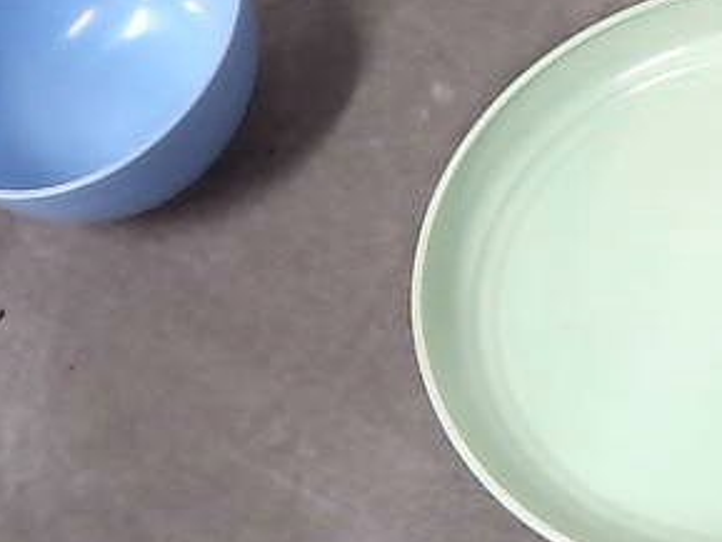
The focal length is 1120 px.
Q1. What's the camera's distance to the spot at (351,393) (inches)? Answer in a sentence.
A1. Looking through the camera, the spot at (351,393) is about 15 inches away.

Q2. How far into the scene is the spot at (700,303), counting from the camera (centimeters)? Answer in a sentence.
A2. The spot at (700,303) has a depth from the camera of 35 centimeters.

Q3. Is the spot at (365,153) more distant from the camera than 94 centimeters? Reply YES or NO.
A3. NO

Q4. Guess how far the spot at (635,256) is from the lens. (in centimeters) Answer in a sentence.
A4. The z-distance from the camera to the spot at (635,256) is 36 centimeters.

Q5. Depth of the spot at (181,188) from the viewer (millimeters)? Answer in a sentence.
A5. The z-distance from the camera to the spot at (181,188) is 415 millimeters.

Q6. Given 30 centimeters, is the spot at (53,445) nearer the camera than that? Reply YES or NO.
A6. NO

